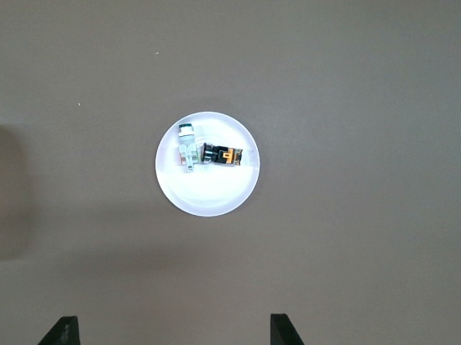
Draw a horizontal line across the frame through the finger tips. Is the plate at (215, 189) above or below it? The plate at (215, 189) appears above the finger tips in the frame.
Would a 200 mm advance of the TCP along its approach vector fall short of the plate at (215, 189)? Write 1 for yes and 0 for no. 1
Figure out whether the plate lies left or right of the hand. I'm going with right.
